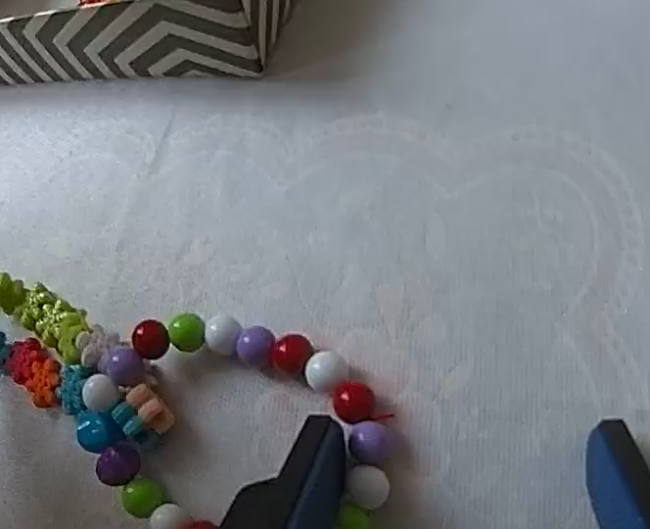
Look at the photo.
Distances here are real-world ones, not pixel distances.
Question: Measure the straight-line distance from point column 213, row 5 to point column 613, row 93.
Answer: I'd say 11.6 cm.

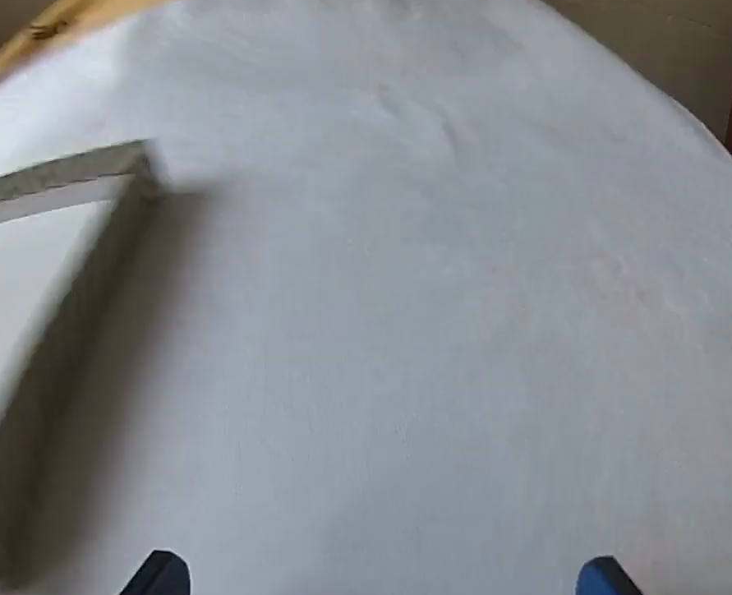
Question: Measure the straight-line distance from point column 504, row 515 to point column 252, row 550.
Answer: I'd say 8.2 cm.

